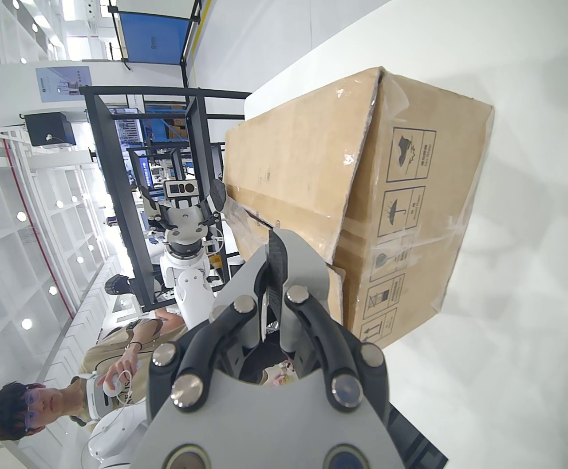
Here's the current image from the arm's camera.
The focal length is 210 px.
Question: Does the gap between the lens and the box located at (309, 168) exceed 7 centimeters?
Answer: Yes

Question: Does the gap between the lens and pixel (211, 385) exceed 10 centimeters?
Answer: No

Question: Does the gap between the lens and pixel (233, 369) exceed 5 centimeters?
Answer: Yes

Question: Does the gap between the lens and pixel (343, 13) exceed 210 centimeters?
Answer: No

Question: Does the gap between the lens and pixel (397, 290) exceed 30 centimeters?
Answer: No

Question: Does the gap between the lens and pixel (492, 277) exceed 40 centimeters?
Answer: No

